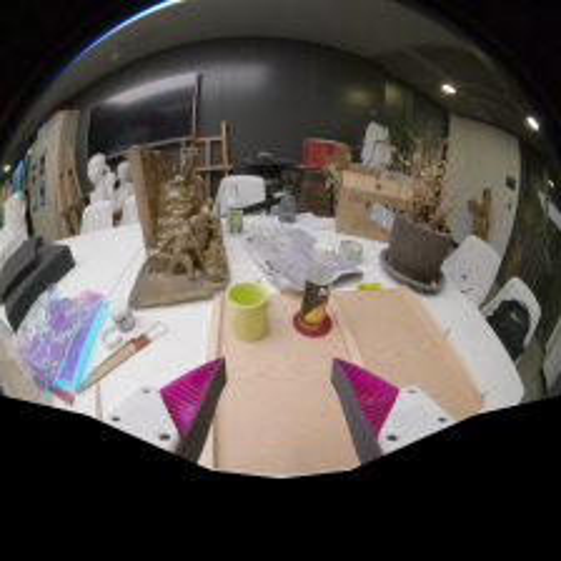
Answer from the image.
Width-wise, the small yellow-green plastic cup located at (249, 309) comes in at 6.8 centimeters.
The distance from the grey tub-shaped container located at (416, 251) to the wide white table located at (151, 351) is 74.0 centimeters.
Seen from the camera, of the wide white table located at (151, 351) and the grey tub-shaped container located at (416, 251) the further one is the grey tub-shaped container.
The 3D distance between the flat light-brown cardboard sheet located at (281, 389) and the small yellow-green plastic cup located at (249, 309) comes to 15.2 centimeters.
